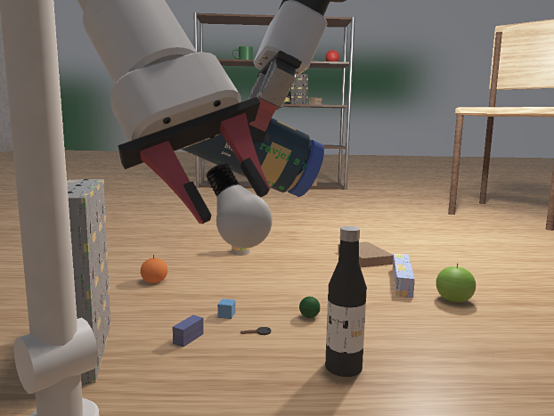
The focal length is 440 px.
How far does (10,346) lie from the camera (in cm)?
77.5

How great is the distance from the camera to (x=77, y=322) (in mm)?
532

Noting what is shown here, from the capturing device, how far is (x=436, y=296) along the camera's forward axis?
1.026m

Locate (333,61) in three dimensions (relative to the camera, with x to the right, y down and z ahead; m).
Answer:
(0.325, -0.841, 2.519)

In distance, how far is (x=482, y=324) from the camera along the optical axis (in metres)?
0.885

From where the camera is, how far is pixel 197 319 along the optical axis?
0.815m

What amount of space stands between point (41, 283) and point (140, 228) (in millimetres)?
1141

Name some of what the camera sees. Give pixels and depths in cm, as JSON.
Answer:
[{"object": "block", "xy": [188, 330], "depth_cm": 78.7}, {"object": "cube", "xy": [226, 308], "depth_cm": 88.9}, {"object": "ball", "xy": [309, 306], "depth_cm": 88.1}, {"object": "box", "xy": [372, 255], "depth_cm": 124.2}]

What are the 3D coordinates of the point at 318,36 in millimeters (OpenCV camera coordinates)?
(39, -160, 408)

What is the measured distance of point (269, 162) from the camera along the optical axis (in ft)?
1.419

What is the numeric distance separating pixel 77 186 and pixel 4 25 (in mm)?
312

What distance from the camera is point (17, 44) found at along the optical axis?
44.1 centimetres

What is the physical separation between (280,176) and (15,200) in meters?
2.045

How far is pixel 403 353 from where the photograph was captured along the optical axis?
0.771 m
